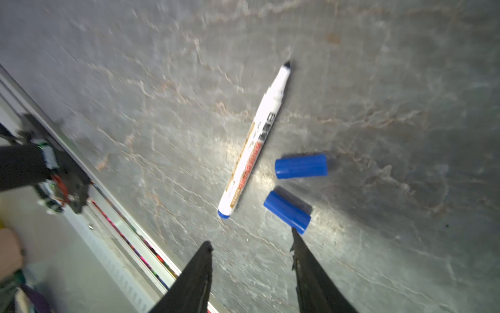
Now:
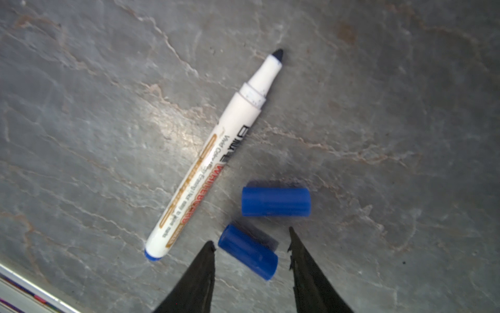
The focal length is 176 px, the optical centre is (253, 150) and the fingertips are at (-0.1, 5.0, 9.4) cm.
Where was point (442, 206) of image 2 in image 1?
[472, 159]
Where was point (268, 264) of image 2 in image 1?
[301, 219]
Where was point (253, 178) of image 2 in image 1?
[284, 153]
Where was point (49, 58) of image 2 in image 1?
[173, 101]
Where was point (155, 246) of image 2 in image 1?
[223, 204]
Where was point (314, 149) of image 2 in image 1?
[327, 124]
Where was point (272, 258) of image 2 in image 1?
[305, 216]
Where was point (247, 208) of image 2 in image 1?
[279, 175]
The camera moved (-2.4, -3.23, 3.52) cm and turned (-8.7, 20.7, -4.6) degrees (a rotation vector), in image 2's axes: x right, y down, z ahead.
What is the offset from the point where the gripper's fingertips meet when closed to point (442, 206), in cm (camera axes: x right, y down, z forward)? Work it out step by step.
In image 1: (472, 159)
Lens distortion: small
Corrected for the turn = (472, 159) rotated by (8.7, -20.7, 4.6) degrees = (356, 144)
Disparity in x = 356 − 442 = -86 px
Pixels from centre = 356 − 253 = 103 px
Depth = (focal length × move right − pixels from centre × move ahead) / disparity = (176 × (-2.4) − 103 × 3.52) / (-86) = (-422.4 − 362.56) / (-86) = -784.96 / (-86) = 9.1 cm
Right of the camera ≈ 9.9 cm
Down from the camera ≈ 2.7 cm
From the fingertips = (right, down, depth) − fingertips = (9.9, 2.7, 9.1) − (-0.1, 5.0, 9.4) = (10.0, -2.3, -0.3) cm
Would the fingertips close on that exact spot? no
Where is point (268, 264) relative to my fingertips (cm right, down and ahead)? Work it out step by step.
In image 1: (301, 219)
Lens distortion: small
Corrected for the turn = (301, 219) rotated by (8.7, -20.7, 4.6) degrees = (231, 189)
Disparity in y = 189 − 264 = -75 px
Pixels from centre = 189 − 150 = 39 px
Depth = (focal length × move down − pixels from centre × move ahead) / disparity = (176 × (-3.23) − 39 × 3.52) / (-75) = (-568.48 − 137.28) / (-75) = -705.76 / (-75) = 9.4 cm
Right of the camera ≈ 0.8 cm
Down from the camera ≈ 5.7 cm
From the fingertips = (right, down, depth) − fingertips = (0.8, 5.7, 9.4) − (-0.1, 5.0, 9.4) = (0.9, 0.7, 0.0) cm
Would the fingertips close on that exact spot? yes
